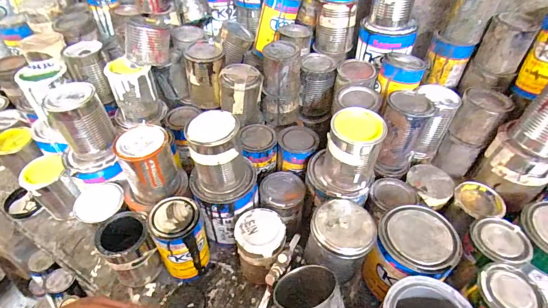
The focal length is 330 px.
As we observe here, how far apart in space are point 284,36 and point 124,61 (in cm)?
30.2

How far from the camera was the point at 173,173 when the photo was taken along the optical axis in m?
0.507

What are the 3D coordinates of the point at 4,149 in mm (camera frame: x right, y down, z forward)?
(-512, -9, 623)

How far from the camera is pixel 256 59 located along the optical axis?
2.351 feet

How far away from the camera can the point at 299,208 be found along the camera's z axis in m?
0.536

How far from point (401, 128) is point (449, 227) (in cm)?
16.0

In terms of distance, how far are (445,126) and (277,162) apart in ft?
0.968

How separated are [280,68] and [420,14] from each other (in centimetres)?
30.0

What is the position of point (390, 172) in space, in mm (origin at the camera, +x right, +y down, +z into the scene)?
(201, 32, 567)

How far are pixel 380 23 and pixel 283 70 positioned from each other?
0.206 m

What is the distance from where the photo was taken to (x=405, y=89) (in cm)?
55.6

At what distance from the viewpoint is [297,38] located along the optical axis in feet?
2.083

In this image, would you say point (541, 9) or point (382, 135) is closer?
point (382, 135)

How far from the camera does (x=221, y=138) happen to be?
17.15 inches

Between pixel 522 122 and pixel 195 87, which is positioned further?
pixel 195 87

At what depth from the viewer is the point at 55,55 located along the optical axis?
613 millimetres

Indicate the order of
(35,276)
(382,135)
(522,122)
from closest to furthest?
(382,135) < (522,122) < (35,276)

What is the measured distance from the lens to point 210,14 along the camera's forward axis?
770mm

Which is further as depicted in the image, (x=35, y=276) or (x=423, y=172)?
(x=35, y=276)

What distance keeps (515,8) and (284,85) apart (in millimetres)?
404

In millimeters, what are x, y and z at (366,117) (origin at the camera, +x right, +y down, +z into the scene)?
(129, -51, 458)

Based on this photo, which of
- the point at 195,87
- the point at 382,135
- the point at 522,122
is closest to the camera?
the point at 382,135

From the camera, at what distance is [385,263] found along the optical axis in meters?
0.444
